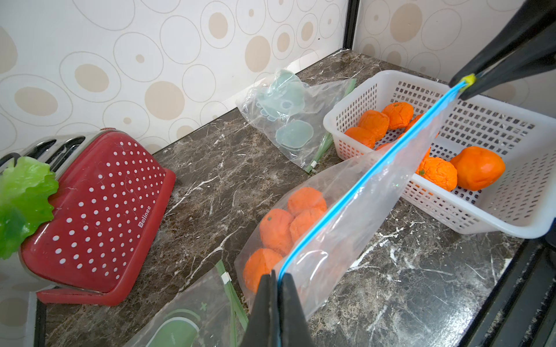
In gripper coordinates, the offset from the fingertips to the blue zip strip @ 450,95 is 14cm right, 7cm up and 10cm forward.
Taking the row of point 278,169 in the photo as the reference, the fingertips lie below it.
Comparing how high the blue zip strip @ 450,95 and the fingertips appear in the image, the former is higher.
